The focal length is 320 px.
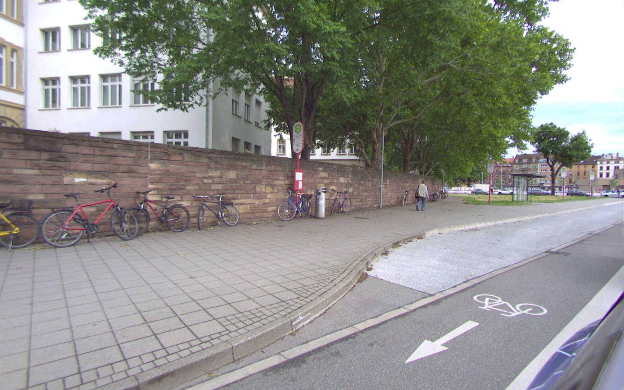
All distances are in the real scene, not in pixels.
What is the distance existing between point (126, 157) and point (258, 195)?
171 inches

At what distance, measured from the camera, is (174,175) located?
877 cm

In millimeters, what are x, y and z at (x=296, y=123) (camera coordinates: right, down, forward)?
(-434, -2462, 12250)

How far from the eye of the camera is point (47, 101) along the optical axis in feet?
71.5

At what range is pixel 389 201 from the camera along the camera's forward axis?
1986 cm

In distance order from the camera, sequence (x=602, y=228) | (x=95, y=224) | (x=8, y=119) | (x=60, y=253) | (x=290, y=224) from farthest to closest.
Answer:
(x=8, y=119), (x=602, y=228), (x=290, y=224), (x=95, y=224), (x=60, y=253)

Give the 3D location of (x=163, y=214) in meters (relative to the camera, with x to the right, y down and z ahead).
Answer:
(-3.69, 0.59, 8.27)

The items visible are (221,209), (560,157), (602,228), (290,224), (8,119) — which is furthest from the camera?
(560,157)

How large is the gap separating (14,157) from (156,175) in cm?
276

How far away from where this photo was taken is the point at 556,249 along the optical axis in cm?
880

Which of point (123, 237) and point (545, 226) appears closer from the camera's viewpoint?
point (123, 237)

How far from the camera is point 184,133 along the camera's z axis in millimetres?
22304

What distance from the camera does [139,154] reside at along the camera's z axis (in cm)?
806

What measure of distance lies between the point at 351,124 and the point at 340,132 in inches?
118

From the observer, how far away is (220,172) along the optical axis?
992 centimetres

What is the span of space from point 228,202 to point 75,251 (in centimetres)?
441

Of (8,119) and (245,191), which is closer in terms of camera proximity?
(245,191)

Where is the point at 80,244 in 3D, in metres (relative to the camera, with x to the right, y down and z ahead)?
(-4.67, 1.05, 6.62)

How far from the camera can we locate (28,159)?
21.3ft

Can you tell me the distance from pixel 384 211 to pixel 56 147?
42.2ft

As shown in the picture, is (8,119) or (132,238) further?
(8,119)

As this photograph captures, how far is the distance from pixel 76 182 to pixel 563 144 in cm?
5927

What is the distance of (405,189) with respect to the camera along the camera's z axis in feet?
73.2
